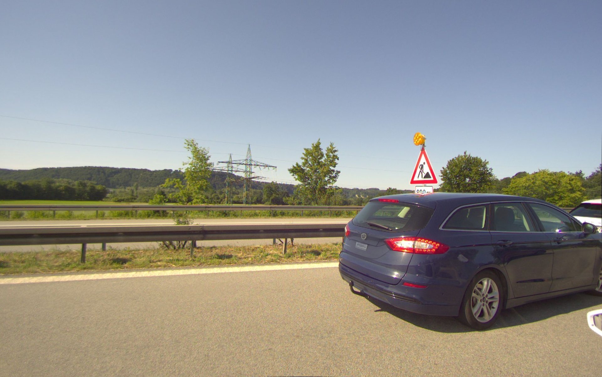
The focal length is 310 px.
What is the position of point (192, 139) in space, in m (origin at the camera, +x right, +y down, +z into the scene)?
(-8.51, -3.75, 23.58)

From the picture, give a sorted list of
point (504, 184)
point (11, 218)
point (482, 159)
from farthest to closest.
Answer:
point (504, 184) → point (482, 159) → point (11, 218)

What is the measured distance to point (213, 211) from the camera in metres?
21.8

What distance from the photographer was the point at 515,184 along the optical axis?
1582 inches

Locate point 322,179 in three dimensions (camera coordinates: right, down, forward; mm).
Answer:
(1628, -901, 26585)

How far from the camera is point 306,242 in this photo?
9.01m

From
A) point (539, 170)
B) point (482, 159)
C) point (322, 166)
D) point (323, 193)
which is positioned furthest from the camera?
point (539, 170)

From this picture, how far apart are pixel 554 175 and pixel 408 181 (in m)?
40.7

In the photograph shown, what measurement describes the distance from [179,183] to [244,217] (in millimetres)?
7425

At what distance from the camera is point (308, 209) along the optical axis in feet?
76.0

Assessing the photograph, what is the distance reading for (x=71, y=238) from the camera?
5.52 meters

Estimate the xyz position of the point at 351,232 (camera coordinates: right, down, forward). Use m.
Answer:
(0.62, 0.51, 3.96)

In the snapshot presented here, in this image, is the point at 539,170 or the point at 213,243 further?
the point at 539,170

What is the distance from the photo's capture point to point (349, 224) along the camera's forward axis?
13.7 feet

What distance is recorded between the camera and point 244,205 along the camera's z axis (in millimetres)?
19536

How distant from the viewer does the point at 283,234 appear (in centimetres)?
663

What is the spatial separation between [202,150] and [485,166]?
1234 inches

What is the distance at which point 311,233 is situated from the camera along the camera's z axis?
6.79 m

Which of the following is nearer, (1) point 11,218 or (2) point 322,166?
(1) point 11,218

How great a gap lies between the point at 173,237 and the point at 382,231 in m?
4.26

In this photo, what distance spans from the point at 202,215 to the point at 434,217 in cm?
1718

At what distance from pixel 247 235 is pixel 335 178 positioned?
21306 mm

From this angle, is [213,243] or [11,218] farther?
[11,218]
